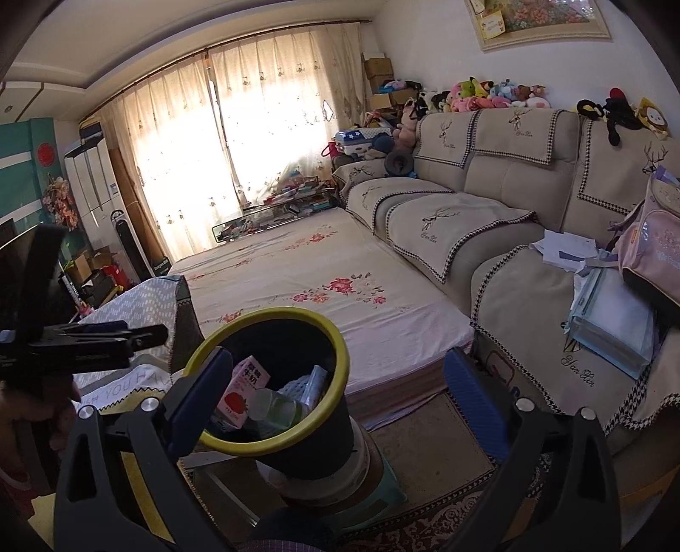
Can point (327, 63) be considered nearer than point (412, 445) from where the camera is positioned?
No

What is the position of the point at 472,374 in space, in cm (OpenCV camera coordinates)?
(5.1, 3.7, 8.5)

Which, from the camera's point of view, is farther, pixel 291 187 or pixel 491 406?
pixel 291 187

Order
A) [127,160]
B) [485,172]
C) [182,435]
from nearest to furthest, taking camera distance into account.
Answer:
[182,435]
[485,172]
[127,160]

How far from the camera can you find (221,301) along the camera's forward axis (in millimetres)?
1418

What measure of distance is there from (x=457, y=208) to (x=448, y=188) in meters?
0.639

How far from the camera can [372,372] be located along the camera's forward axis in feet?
2.640

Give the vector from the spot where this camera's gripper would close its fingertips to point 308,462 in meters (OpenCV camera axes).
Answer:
(-0.042, 0.217, 0.164)

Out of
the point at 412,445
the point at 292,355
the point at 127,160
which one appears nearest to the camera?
the point at 292,355

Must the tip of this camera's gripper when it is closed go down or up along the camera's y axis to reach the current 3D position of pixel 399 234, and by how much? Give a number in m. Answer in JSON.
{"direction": "up", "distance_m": 0.249}

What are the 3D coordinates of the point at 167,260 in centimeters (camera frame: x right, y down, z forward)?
(-190.4, -19.8, 247.2)

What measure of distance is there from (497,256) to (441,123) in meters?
1.298

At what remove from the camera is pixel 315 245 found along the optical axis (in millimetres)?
1819

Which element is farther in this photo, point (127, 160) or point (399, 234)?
point (127, 160)

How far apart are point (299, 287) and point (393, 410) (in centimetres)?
79.1

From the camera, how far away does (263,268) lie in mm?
1678

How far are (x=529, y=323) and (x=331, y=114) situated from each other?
274.1cm

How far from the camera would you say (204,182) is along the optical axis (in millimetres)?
2411

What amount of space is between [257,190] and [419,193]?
72.19 inches

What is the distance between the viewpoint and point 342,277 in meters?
1.356

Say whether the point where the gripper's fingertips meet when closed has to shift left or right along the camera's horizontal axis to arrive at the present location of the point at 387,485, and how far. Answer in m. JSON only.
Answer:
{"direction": "right", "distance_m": 0.110}

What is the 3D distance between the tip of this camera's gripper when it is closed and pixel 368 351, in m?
0.797

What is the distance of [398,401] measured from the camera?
82.7 cm

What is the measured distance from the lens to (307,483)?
356 mm

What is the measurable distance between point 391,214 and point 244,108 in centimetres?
204.4

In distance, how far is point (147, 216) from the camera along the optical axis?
229.4 centimetres

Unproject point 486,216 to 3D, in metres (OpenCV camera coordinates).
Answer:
(0.608, -0.252, 0.928)
